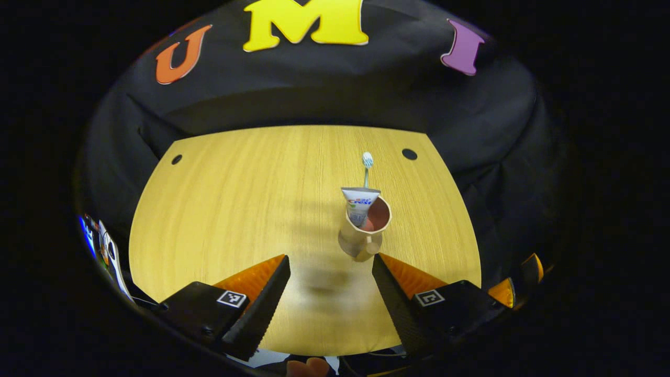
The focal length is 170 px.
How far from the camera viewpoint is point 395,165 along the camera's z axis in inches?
14.90

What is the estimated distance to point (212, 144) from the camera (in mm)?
371

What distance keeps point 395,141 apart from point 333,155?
0.591 feet

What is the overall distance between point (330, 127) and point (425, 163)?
273 mm

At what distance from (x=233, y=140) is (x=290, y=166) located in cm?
20.8

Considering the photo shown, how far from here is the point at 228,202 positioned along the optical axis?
0.30m

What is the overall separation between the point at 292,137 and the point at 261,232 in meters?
0.27

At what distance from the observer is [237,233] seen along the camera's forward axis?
0.859ft

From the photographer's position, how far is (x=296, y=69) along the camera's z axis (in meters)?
0.24

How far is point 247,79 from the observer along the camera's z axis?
23.7 cm

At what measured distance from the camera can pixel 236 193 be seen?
315 millimetres

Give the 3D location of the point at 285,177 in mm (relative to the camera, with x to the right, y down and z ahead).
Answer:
(-105, -36, 343)

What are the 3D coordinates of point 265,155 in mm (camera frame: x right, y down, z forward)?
(-164, -100, 365)

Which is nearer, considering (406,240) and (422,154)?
(406,240)

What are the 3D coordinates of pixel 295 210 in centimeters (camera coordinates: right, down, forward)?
(-7.3, 3.7, 30.7)

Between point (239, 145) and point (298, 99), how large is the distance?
8.11 inches

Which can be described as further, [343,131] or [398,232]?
[343,131]

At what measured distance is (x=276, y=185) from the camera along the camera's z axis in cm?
33.3

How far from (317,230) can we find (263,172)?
192 millimetres

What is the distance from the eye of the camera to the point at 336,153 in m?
0.38
